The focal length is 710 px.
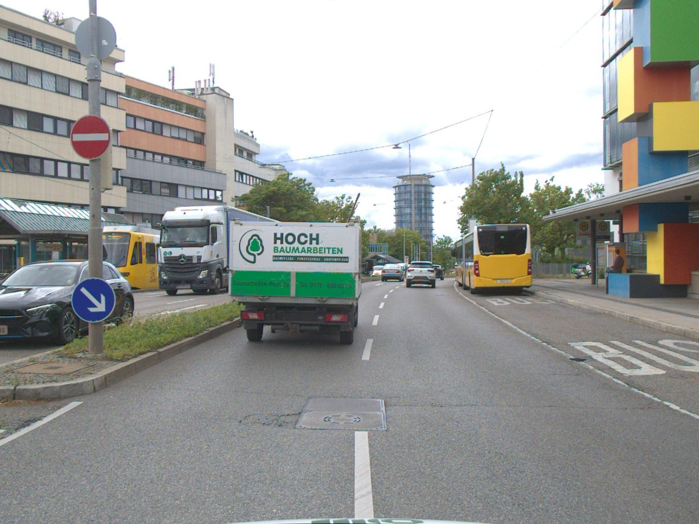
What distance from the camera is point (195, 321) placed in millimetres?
13716

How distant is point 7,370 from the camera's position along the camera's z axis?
27.5 ft

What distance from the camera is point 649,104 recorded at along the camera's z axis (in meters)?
25.2

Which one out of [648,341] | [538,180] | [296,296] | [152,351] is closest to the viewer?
[152,351]

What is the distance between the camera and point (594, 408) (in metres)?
7.60

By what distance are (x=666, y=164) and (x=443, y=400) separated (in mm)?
20518

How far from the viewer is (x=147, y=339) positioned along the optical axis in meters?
10.6

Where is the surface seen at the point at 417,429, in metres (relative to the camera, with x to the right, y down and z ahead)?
(0.62, 1.46, 6.48)

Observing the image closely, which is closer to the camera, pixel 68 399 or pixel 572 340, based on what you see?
pixel 68 399

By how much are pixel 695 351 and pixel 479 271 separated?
19.7 meters

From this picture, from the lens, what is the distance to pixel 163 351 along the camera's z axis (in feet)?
34.2

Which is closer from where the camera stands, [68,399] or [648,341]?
[68,399]

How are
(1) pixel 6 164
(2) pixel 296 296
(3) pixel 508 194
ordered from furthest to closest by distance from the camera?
(1) pixel 6 164 > (3) pixel 508 194 > (2) pixel 296 296

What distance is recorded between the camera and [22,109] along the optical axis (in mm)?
61741

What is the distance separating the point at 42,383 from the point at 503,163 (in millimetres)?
45736

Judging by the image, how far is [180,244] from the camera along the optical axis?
104 feet

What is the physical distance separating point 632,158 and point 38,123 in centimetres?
5471

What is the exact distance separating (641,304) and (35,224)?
31.9 meters

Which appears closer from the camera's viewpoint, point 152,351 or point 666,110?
point 152,351

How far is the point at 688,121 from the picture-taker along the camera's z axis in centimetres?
2465

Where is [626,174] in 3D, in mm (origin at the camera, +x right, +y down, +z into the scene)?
(10374, -3117, 26722)

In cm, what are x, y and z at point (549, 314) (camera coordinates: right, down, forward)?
(564, 140, 2004)

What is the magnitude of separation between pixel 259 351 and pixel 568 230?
2075 inches
